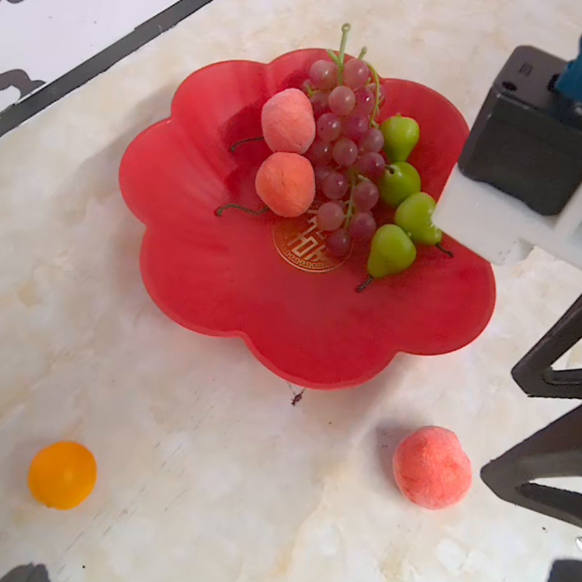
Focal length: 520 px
The orange near <61, 474> measures 0.033m across.
As for the orange near <61, 474> and the red flower-shaped fruit bowl, the farther away is the red flower-shaped fruit bowl.
Measured in 3D, the distance from the orange near <61, 474> to the red flower-shaped fruit bowl near <242, 277> is 0.158m.
